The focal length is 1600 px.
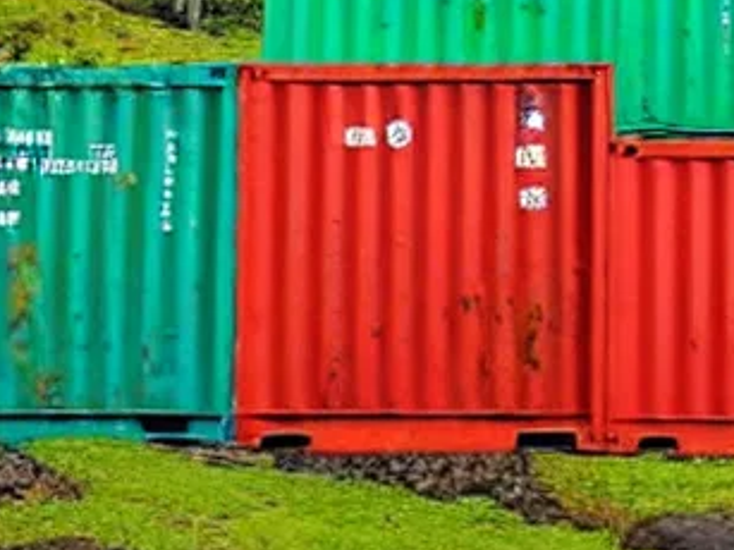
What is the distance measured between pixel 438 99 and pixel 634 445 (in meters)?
2.55

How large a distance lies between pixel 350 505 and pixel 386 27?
14.5 feet

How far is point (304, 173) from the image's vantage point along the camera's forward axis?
10371mm

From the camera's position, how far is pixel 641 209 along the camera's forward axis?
33.3ft

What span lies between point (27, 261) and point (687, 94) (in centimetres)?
444

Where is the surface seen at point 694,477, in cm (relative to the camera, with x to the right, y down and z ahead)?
(191, 118, 919)

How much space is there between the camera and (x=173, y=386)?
1045 centimetres

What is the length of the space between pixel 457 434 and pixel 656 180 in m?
2.06

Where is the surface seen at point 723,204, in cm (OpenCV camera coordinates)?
(229, -46, 1011)

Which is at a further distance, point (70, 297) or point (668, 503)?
point (70, 297)

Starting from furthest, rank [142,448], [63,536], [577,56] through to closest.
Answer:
[577,56] > [142,448] > [63,536]

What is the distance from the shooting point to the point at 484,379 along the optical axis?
1013 cm

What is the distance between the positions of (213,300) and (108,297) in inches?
26.6

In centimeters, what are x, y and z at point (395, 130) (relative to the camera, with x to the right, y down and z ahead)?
(19, -93, 1032)

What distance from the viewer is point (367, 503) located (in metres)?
9.00

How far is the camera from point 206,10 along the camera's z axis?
2785 cm

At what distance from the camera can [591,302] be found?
10.0m

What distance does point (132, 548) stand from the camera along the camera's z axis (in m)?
8.09

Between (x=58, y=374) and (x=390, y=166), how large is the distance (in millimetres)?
2492

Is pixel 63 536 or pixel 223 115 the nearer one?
pixel 63 536

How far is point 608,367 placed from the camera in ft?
32.7

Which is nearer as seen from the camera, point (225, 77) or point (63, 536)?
point (63, 536)

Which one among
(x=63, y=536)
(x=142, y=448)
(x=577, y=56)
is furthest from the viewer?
(x=577, y=56)
